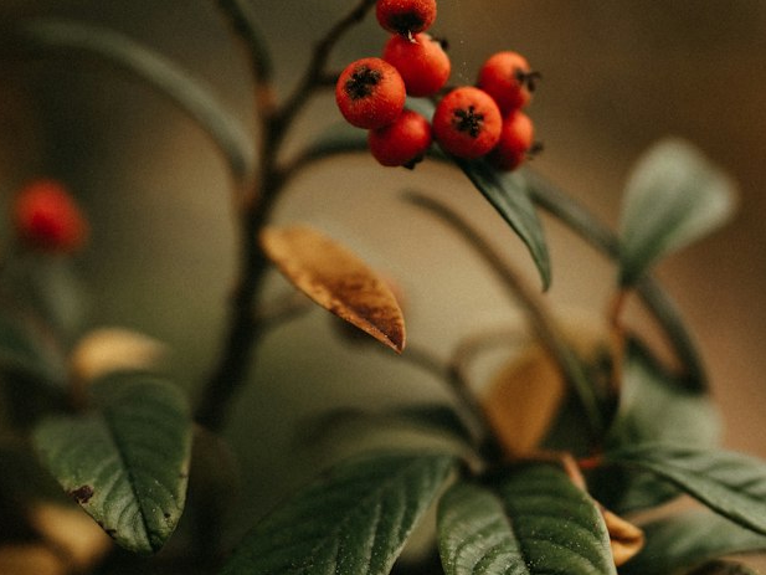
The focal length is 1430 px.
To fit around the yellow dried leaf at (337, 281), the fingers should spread 0.006 m.
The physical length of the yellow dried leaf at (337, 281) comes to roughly 0.018 m.
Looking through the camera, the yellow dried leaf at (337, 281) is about 0.145 m away.
